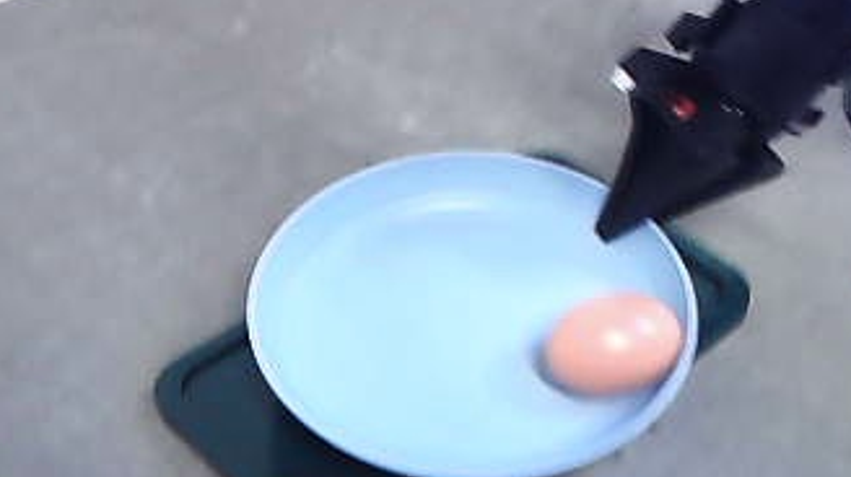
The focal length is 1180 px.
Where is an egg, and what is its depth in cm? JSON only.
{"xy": [616, 343], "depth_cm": 54.3}
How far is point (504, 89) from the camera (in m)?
0.727
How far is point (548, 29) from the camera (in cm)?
76.8
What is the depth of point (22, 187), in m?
0.668
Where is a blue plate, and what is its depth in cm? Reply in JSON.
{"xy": [413, 289], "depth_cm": 60.6}
